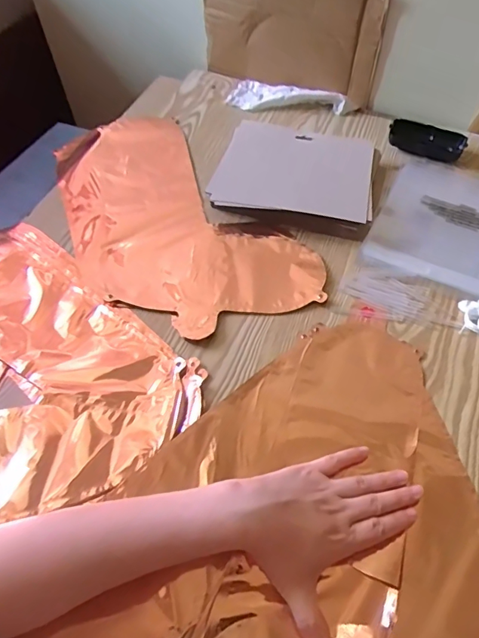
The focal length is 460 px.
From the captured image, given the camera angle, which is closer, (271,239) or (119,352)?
(119,352)

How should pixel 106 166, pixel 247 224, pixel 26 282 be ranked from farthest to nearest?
pixel 106 166, pixel 247 224, pixel 26 282

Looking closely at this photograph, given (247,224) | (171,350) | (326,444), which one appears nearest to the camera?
(326,444)

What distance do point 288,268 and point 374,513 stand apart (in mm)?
279

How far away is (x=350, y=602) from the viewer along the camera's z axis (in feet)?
1.113

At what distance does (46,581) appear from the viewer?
313 mm

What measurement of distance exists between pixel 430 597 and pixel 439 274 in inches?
13.22

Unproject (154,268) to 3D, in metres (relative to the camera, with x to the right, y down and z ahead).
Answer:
(-0.097, -0.059, 0.542)

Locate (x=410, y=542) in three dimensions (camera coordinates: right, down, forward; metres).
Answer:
(0.138, 0.181, 0.363)

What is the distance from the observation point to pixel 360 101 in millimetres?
751

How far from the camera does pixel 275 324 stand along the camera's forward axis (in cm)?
49.7

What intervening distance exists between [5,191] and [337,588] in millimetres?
687

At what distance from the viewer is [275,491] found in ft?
1.156

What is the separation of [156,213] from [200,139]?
18.4 cm

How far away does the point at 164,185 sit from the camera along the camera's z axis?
65.0cm

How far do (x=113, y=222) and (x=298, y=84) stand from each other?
42.2 centimetres

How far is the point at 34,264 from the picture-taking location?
1.780 ft

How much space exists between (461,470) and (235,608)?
0.221 metres

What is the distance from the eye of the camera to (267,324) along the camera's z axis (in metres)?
0.497

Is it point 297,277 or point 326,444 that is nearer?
point 326,444

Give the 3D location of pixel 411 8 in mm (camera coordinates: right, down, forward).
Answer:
(242, -438, 633)

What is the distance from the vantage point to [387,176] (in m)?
0.640

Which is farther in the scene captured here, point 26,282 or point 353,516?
point 26,282
